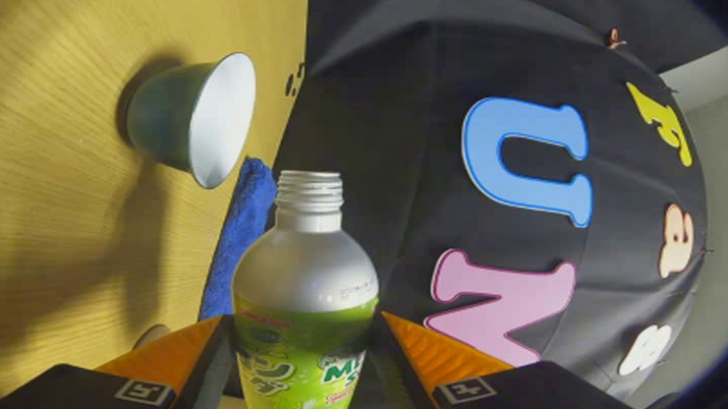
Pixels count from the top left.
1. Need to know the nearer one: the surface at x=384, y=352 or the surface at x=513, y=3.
surface at x=384, y=352
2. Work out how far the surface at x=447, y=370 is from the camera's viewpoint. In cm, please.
9.2
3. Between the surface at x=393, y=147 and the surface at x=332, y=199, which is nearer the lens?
surface at x=332, y=199
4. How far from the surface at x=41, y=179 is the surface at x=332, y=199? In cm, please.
11.2
